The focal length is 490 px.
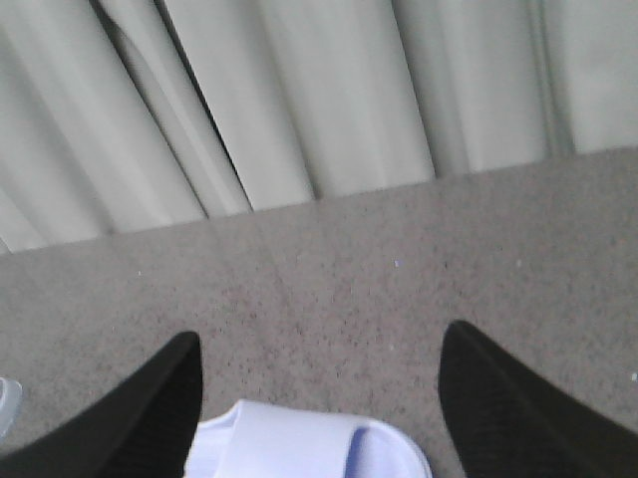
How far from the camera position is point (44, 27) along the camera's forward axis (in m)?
0.62

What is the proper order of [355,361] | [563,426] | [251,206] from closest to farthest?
[563,426] → [355,361] → [251,206]

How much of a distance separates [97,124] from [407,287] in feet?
1.62

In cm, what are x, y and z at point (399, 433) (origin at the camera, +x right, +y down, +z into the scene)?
(4.9, 13.2, 31.5)

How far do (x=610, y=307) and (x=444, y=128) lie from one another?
0.31 metres

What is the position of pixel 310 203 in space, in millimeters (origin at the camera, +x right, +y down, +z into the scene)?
(-17, -35, 682)

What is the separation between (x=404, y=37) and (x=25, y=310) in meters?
0.59

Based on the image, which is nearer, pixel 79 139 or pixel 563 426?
pixel 563 426

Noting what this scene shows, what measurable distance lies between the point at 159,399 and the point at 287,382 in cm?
34.4

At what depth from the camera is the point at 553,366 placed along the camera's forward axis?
0.36m

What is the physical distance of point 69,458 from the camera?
0.07 metres

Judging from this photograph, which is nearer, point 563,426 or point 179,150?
point 563,426

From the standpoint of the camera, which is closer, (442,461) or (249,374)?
(442,461)

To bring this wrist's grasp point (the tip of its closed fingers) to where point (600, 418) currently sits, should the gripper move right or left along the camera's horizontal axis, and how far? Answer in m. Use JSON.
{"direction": "right", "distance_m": 0.041}

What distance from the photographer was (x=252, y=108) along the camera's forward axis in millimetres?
627

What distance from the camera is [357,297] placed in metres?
0.48

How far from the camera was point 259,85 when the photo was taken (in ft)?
2.02

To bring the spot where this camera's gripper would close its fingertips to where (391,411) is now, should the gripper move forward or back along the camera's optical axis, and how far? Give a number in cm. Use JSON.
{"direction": "forward", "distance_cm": 24.5}

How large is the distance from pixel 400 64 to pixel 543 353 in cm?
36.6

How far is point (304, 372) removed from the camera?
419mm

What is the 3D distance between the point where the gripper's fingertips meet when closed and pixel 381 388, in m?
0.28

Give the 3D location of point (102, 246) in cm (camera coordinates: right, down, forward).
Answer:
(-33.6, 2.7, 74.8)

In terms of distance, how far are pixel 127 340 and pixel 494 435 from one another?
0.51 metres

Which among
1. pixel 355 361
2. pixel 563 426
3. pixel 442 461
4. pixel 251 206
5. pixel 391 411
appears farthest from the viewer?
pixel 251 206

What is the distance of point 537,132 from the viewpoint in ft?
2.00

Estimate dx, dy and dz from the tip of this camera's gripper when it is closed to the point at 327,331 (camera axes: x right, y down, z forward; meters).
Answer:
(0.004, 0.064, 0.337)

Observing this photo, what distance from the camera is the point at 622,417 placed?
1.022ft
